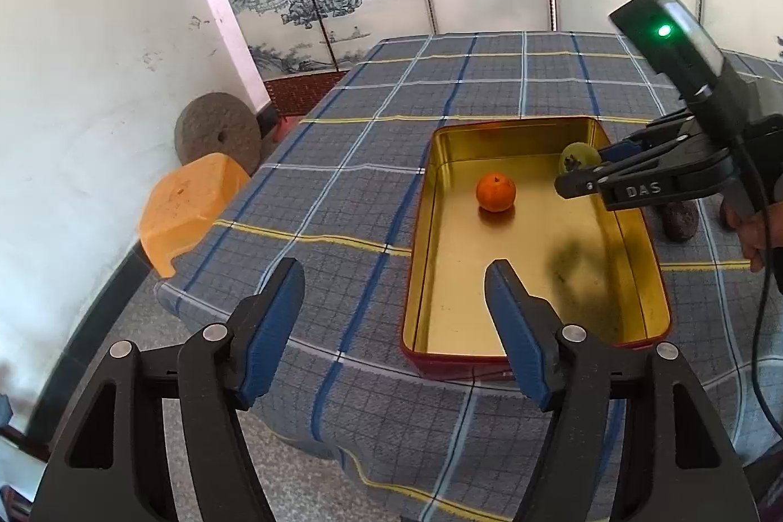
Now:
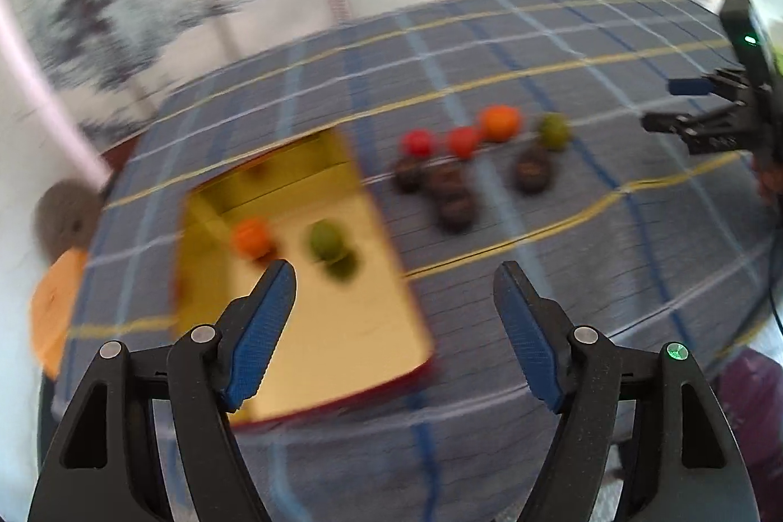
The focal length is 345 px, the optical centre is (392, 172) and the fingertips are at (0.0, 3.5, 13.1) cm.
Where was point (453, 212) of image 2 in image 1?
[684, 224]
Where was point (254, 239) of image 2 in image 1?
[502, 192]
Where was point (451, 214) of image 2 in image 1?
[683, 226]
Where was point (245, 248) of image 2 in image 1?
[486, 199]
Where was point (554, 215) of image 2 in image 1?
[744, 253]
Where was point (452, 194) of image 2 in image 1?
[687, 210]
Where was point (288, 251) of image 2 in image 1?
[521, 214]
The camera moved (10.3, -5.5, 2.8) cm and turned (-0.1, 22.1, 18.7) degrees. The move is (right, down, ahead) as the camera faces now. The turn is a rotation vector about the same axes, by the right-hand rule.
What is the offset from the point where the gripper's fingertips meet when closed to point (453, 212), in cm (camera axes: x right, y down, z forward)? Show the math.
Same point in image 1: (684, 224)
Lens distortion: too large to triangulate
Depth by eye ≈ 26.4 cm
Right of the camera = (x - centre x) · depth / focal length = (453 - 392) · 26.4 / 345 = 4.7 cm
Down from the camera = (y - centre y) · depth / focal length = (212 - 172) · 26.4 / 345 = 3.1 cm
From the fingertips = (right, down, depth) - fingertips = (4.7, 3.1, 26.4) - (0.0, 3.5, 13.1) = (4.7, -0.4, 13.3) cm
Would the fingertips close on that exact spot? no
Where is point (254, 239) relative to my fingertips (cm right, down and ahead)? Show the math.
Same point in image 1: (502, 192)
Lens distortion: too large to triangulate
Depth by eye ≈ 28.0 cm
Right of the camera ≈ -12.0 cm
Down from the camera ≈ 5.8 cm
From the fingertips = (right, down, depth) - fingertips = (-12.0, 5.8, 28.0) - (0.0, 3.5, 13.1) = (-12.0, 2.3, 14.9) cm
Would the fingertips close on that exact spot? no
